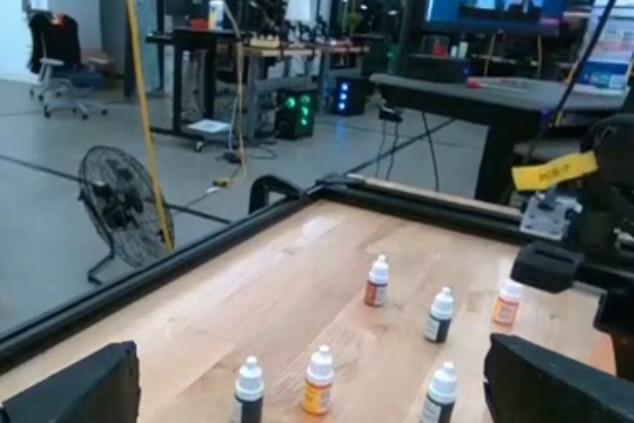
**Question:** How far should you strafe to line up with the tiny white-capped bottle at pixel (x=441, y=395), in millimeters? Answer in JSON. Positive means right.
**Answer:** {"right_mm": 109}

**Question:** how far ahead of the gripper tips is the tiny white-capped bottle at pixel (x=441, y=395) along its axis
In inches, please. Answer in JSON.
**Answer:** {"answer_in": 8.1}

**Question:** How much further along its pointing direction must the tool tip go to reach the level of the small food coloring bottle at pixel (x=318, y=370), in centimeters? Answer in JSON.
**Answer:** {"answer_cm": 21.7}

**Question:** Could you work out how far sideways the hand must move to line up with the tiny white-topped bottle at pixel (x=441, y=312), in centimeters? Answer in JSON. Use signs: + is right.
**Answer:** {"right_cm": 14.4}

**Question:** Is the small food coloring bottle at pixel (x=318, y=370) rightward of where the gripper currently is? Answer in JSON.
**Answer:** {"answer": true}

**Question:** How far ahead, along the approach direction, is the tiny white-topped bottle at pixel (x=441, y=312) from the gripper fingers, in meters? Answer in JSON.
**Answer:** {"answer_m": 0.319}

